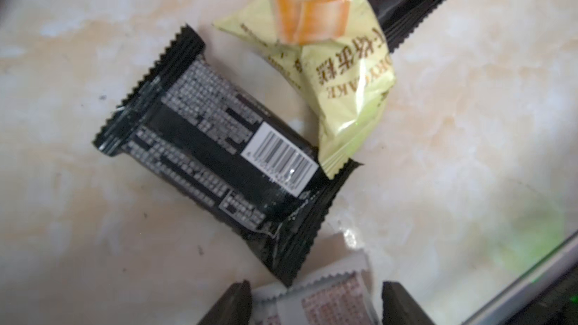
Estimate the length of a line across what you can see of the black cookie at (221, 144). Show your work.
Actual size ≈ 8.3 cm
Edges: (138, 84), (324, 218)
Size in pixels = √((324 - 138)² + (218 - 84)²) = 229 px
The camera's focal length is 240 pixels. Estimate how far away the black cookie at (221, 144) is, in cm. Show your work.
Distance = focal length × actual size / size in pixels = 240 × 8.3 / 229 = 8.7 cm
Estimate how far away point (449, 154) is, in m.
0.122
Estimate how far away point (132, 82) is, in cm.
9.7
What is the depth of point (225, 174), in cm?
8.9
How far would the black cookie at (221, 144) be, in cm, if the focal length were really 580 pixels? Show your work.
Distance = focal length × actual size / size in pixels = 580 × 8.3 / 229 = 21.0 cm
